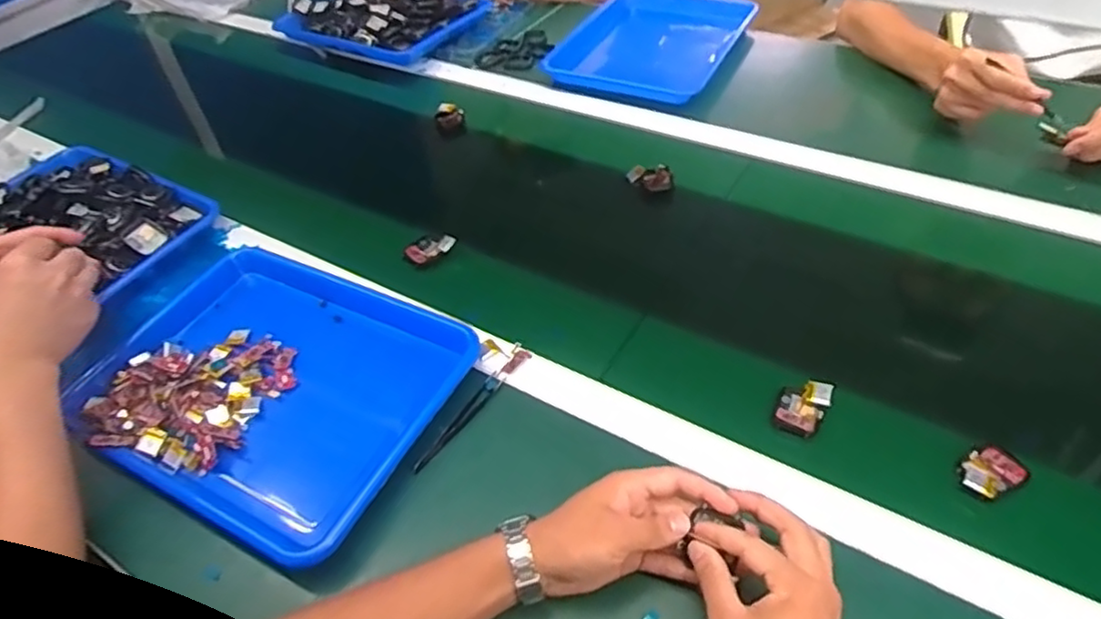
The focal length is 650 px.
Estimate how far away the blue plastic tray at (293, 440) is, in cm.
61.9
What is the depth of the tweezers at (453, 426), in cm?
58.8
